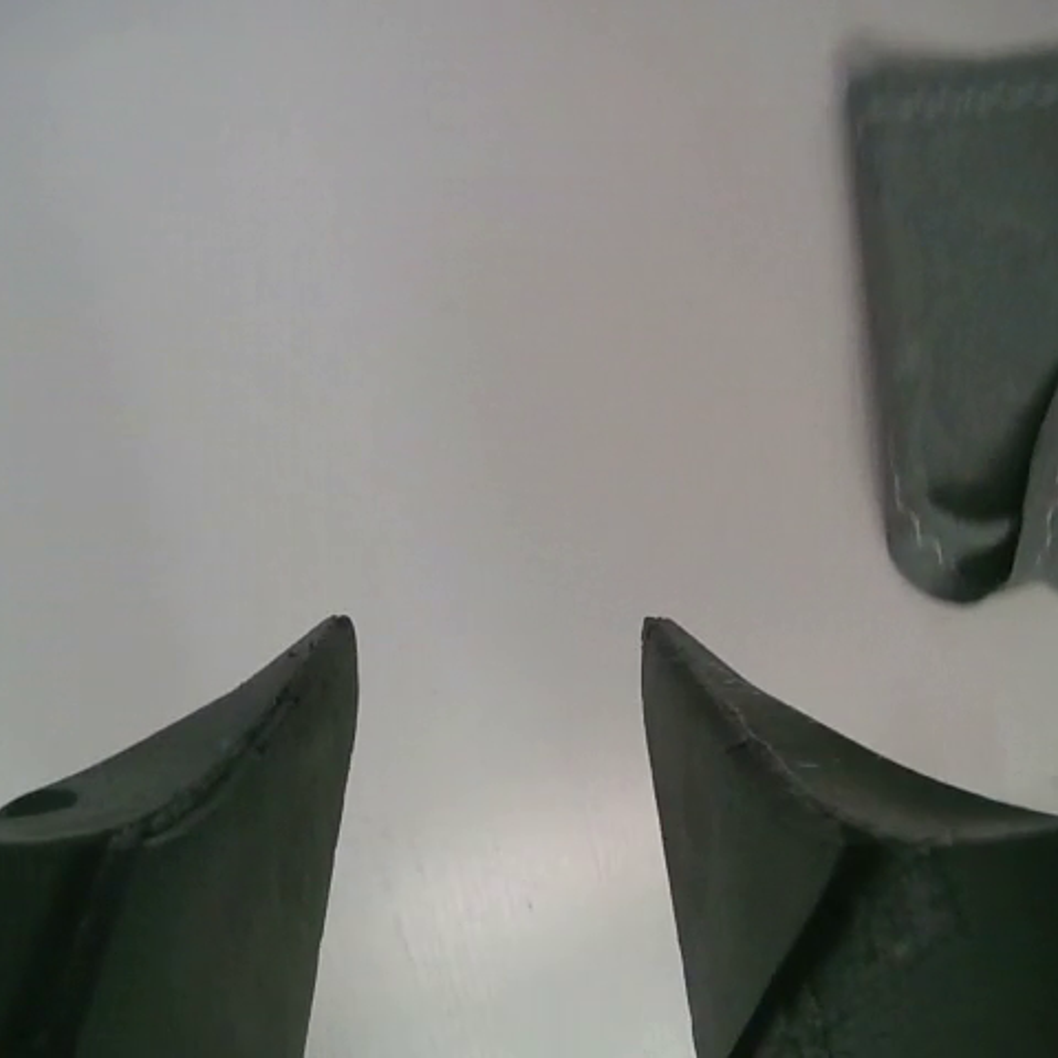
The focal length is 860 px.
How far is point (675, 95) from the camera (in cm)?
37.9
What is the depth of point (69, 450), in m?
0.32
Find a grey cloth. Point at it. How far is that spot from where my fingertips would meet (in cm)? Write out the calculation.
Where the fingertips would meet: at (496, 637), depth ~ 14.9 cm
Grey cloth: at (1034, 186), depth ~ 44.2 cm
Ahead = object depth - fingertip depth = 44.2 - 14.9 = 29.3 cm
Right of the fingertips ~ 27.6 cm
Down from the fingertips ~ -19.8 cm
Straight-line distance = sqrt(ahead**2 + right**2 + down**2) = sqrt(29.3**2 + 27.6**2 + (-19.8)**2) = 44.9 cm
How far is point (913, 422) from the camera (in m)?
0.43
